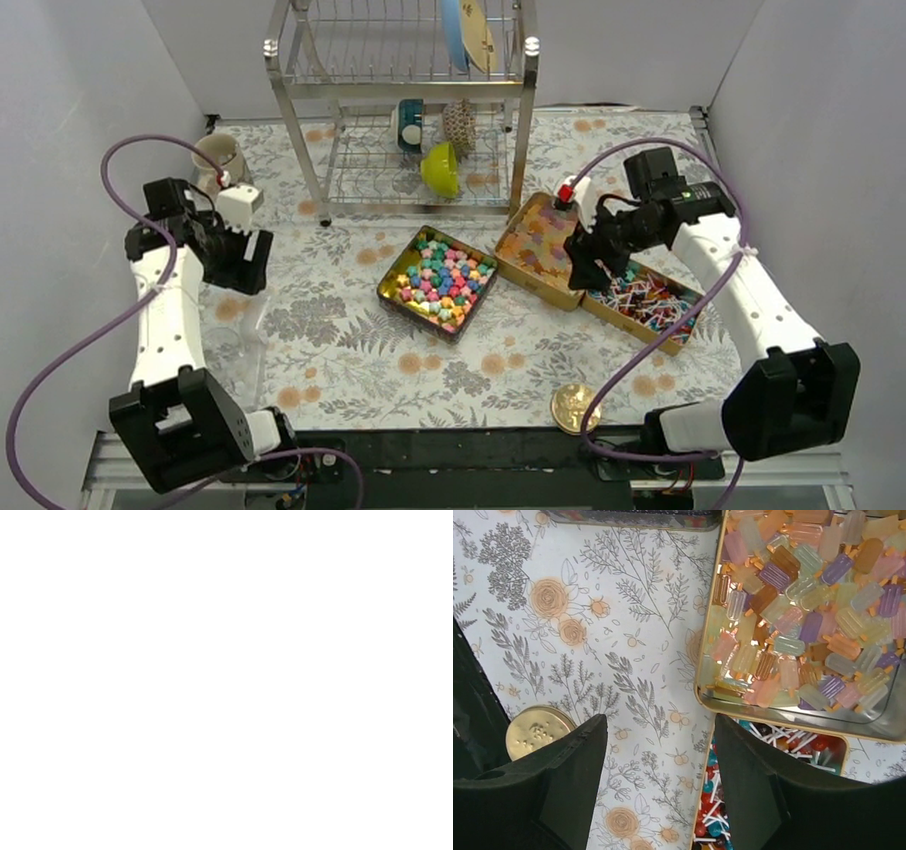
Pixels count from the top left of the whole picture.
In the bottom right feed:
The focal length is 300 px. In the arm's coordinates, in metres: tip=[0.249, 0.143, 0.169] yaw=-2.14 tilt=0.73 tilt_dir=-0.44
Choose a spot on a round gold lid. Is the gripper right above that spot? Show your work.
Round gold lid: pixel (538, 733)
Where the gripper would land: (679, 678)
Error right in the picture: about -0.152 m
Error up in the picture: about -0.063 m
Picture right, in the arm's axes = (cos(yaw), sin(yaw)) = (cos(-2.14), sin(-2.14)) = (-0.539, -0.842)
Picture up, in the arm's axes = (-sin(yaw), cos(yaw)) = (0.842, -0.539)
Move = error right * picture right + error up * picture up = -0.152 * (-0.539, -0.842) + (-0.063) * (0.842, -0.539) = (0.029, 0.162) m
Goal = tip + move = (0.249, 0.143) + (0.029, 0.162) = (0.278, 0.305) m
Length of the move = sqrt(0.029^2 + 0.162^2) = 0.165 m
Lined up (within 0.02 m)? 0.165 >= 0.02, so no
